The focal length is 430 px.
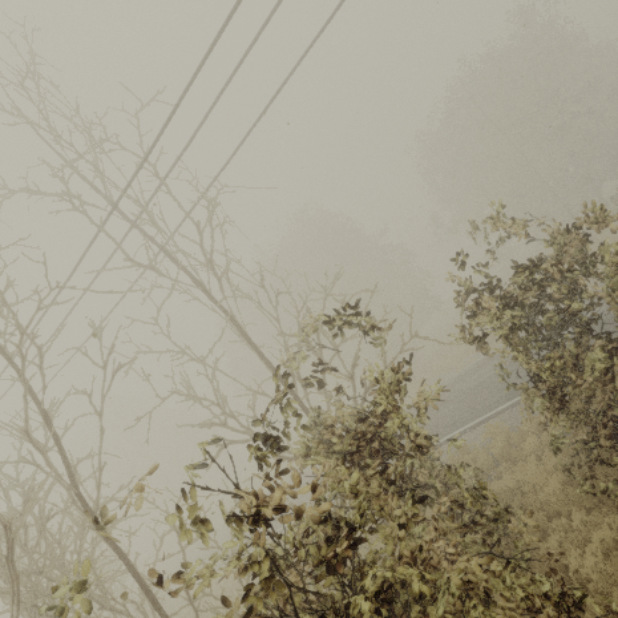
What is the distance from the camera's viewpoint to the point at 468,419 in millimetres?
15062

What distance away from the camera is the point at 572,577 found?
642 centimetres

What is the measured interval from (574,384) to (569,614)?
311 cm

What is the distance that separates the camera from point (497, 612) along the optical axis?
404cm

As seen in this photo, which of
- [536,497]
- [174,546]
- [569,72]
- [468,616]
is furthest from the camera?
[174,546]

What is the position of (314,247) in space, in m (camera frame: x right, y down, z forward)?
(0.57, -4.80, 33.77)

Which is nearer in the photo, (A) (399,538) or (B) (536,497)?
(A) (399,538)

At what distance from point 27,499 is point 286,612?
5020 mm

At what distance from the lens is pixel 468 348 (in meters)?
23.8

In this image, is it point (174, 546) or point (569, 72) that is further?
point (174, 546)

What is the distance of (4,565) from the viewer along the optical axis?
5459 mm

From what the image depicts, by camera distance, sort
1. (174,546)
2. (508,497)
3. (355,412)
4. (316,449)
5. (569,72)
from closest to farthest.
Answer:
(316,449), (355,412), (508,497), (569,72), (174,546)

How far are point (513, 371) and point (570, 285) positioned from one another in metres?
10.1

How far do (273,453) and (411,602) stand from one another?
2521 millimetres

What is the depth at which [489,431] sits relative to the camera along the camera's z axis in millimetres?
13068

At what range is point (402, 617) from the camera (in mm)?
4260

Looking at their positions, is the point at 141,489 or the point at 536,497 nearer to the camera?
the point at 141,489

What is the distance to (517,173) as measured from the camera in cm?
2529

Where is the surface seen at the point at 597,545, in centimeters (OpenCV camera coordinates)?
(464, 381, 633)

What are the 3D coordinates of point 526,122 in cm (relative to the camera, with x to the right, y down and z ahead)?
(1515, -1288, 2818)

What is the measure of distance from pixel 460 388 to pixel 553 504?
34.2 feet

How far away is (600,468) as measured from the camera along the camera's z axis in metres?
7.52
